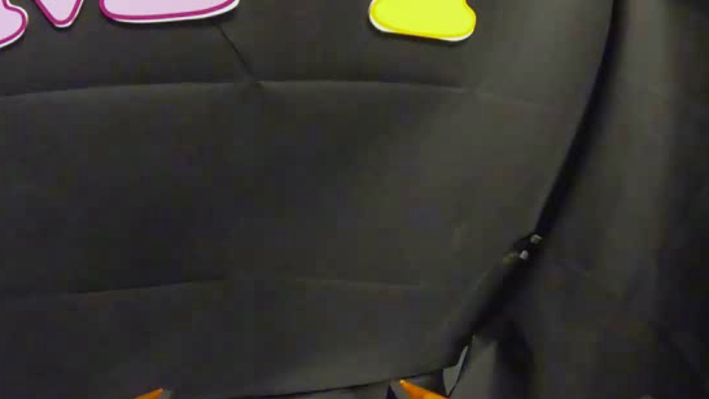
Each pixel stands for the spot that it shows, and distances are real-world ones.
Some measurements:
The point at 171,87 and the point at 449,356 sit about 907 millimeters from each other.
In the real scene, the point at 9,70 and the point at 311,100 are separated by 361 millimeters, point to point.
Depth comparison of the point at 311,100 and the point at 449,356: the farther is the point at 449,356.
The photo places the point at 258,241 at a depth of 581 millimeters.
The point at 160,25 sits 382 millimeters from the camera.
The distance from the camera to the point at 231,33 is 414 millimeters.
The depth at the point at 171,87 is 426 millimeters.
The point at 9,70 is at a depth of 337 millimeters.
